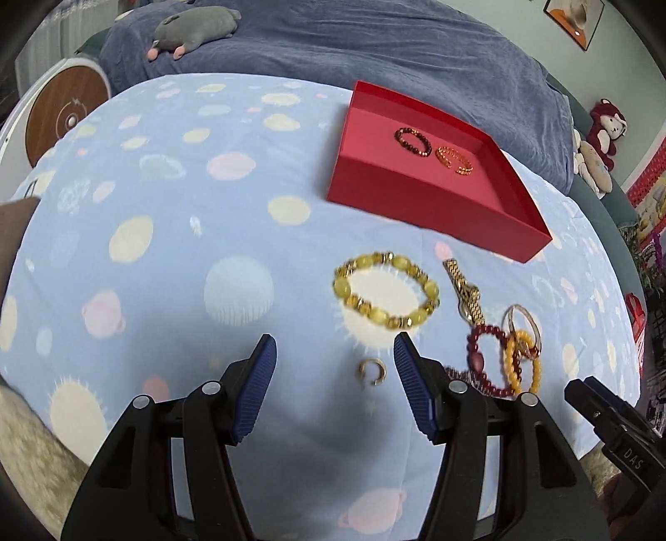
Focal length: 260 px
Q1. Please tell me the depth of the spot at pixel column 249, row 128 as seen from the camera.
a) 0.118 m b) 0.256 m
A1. b

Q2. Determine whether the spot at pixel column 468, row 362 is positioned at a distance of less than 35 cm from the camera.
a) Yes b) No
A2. a

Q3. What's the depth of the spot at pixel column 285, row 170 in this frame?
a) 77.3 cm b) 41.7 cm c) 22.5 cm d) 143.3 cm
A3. c

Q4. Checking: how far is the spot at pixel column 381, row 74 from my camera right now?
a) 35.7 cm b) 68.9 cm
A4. b

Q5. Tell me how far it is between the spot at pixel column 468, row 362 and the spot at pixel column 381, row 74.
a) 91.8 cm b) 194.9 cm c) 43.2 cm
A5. a

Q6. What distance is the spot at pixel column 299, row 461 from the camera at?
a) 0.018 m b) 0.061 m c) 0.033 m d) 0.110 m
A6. d

